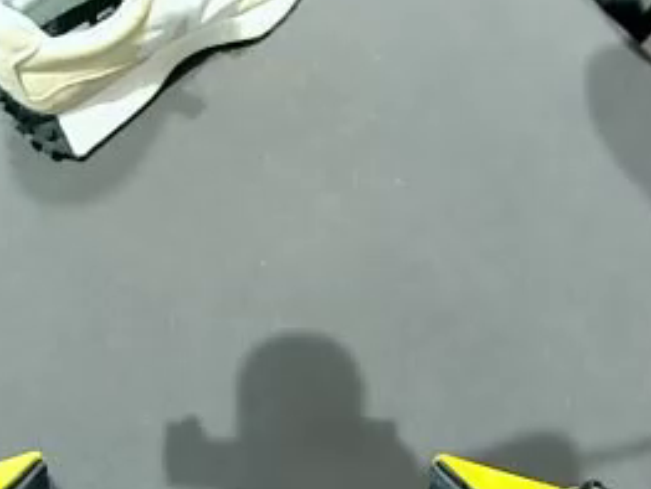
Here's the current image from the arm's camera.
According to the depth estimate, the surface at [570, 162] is 366 mm from the camera.
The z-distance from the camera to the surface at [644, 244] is 353 mm.
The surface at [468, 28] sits 397 mm from the camera.
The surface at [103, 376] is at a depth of 278 mm.
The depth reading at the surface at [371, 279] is 318 mm.
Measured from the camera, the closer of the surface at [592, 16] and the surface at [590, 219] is the surface at [590, 219].
